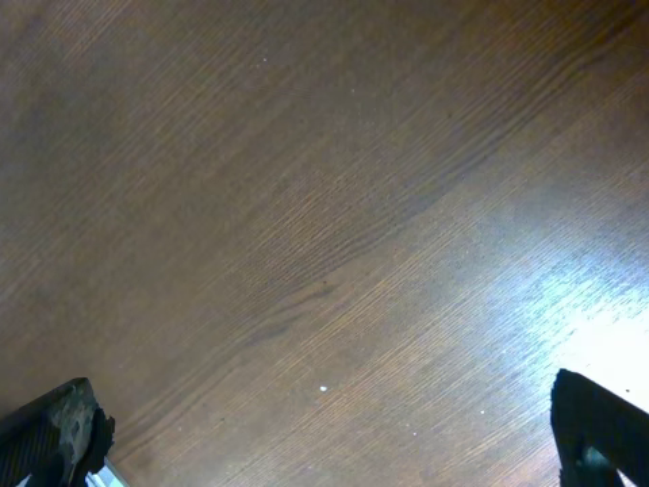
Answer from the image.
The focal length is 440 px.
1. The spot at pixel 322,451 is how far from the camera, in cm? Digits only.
37.4
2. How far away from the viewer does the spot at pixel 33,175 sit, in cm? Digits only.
35.0
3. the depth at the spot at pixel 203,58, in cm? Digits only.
33.6
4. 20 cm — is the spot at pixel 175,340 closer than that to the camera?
No.
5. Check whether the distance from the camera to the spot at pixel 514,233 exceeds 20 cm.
Yes.
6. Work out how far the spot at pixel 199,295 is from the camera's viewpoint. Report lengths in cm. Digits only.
35.9
